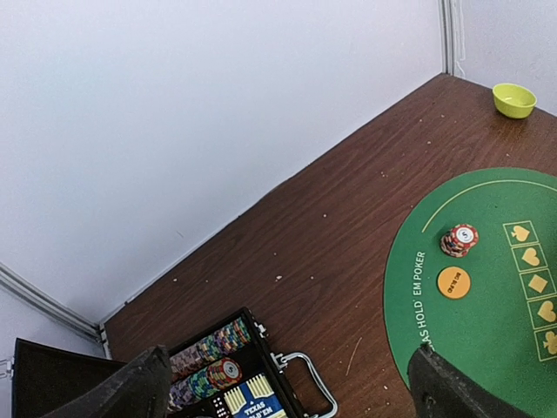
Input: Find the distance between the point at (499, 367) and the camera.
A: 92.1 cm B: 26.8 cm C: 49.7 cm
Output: B
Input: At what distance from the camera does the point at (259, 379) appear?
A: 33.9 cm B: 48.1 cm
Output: A
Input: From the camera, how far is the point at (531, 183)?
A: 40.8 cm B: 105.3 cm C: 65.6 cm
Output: A
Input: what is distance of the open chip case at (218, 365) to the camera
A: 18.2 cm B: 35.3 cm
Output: B
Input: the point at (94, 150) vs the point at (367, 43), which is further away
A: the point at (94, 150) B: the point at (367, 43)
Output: B
